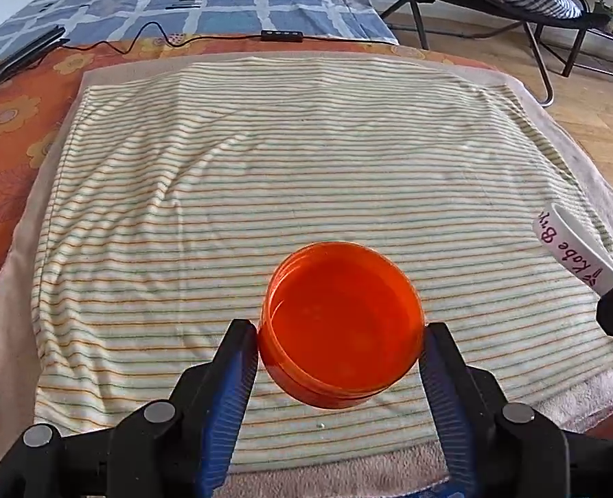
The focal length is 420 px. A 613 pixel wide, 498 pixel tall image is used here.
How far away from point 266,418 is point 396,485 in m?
0.09

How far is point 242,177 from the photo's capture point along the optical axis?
0.37m

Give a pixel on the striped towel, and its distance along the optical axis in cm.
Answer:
(307, 162), 38.8 cm

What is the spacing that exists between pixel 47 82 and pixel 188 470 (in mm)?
631

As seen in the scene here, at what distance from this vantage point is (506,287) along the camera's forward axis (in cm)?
31.3

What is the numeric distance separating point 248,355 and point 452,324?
221 mm

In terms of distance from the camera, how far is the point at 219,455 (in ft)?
0.25

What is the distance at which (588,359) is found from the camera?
272 mm

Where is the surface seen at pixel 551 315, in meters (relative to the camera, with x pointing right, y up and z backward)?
(0.198, -0.057, -0.301)

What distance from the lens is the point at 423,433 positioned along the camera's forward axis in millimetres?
237

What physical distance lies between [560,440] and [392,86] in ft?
1.68

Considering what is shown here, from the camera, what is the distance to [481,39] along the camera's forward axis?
5.328 ft

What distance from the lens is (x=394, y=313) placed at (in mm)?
119

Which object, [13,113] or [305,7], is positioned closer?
[13,113]

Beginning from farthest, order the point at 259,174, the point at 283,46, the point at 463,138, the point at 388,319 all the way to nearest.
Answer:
the point at 283,46, the point at 463,138, the point at 259,174, the point at 388,319

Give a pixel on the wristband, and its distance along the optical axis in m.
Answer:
[574, 248], 0.142 m

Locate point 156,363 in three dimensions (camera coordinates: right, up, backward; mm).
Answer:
(-97, -75, -254)

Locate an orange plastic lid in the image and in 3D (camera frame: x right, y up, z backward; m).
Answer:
(342, 320), at (0.010, -0.021, -0.121)

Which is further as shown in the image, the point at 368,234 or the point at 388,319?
the point at 368,234

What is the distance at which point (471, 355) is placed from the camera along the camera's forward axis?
276mm
